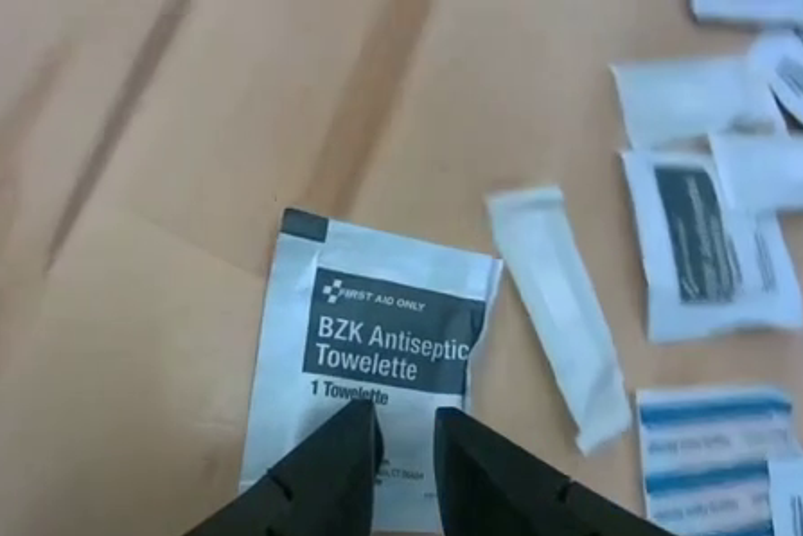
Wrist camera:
Which way should the striped strip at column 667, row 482 be pushed to move it toward the middle of the photo, left or right?
=> left
Suppose the photo is turned upside down. Does the thin white packet at column 690, row 98 end up nearer the top than the striped strip?
=> no
Judging by the camera image, is 'the gripper is not to the left of the striped strip' false or true?
=> false
Turning the photo upside down by flipping it top to bottom, on which side would the thin white packet at column 690, row 98 appear, left or right?
=> right
Which direction in the camera image, right or left, would you advise sending the gripper so it ends up farther from the thin white packet at column 690, row 98?
=> left
